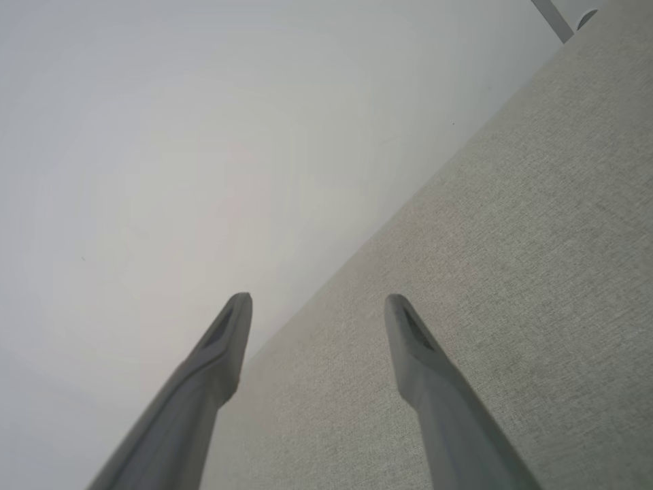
> farther from camera: the spot at (621, 200) or the spot at (130, 404)? Tell me briefly.
The spot at (130, 404), I'd say.
> camera to the spot at (218, 77) distance pls
Tell me briefly.
Around 469 millimetres.
> quick q: the spot at (343, 33) farther from cam than the spot at (101, 256)?
Nope
> How much distance separates the camera from the spot at (229, 112)? Answer in a sentence.
I'd estimate 494 millimetres.
> camera to the spot at (241, 74) distance pls
Tell me briefly.
Roughly 467 millimetres.
> Checking: how far is the spot at (130, 404) from the spot at (229, 112)? Tell me briefly.
Around 850 millimetres.
> How far are the spot at (241, 74) and the spot at (621, 200) from each other? Answer in a sentence.
It comes to 455 millimetres.
